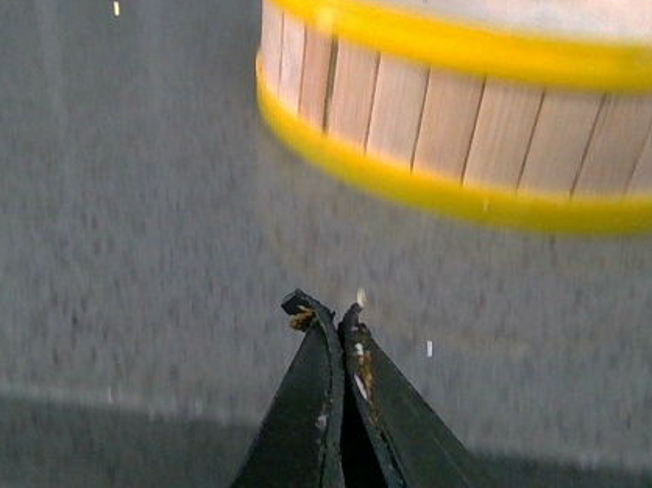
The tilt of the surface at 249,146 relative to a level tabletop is 0 deg.
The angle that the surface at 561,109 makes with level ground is 90 deg.
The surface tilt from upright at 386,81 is 4 deg.
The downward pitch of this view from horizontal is 36 deg.
